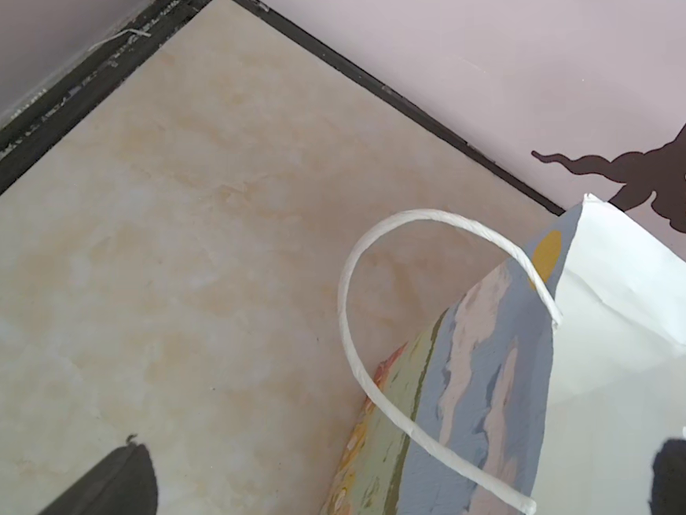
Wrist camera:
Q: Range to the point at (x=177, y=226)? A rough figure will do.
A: Approx. 46cm.
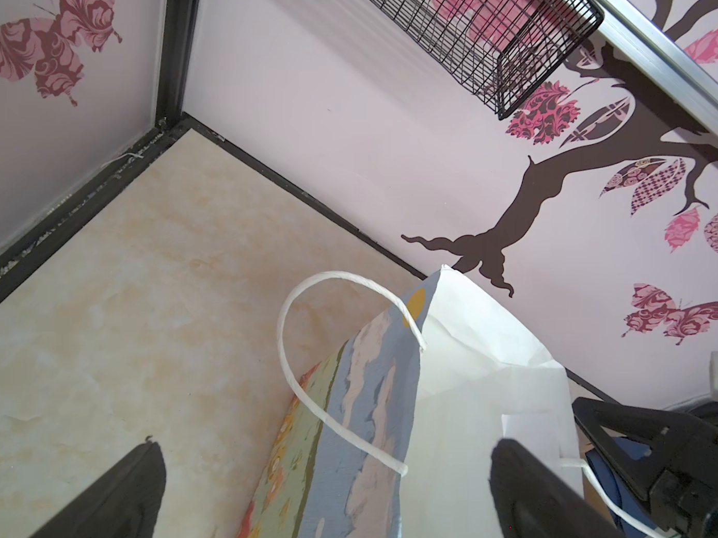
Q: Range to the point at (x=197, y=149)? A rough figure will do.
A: Approx. 54cm.
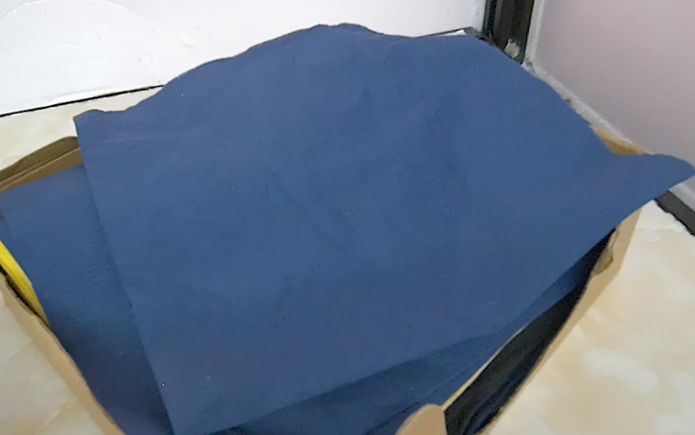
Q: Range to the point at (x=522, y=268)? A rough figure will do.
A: Approx. 20cm.
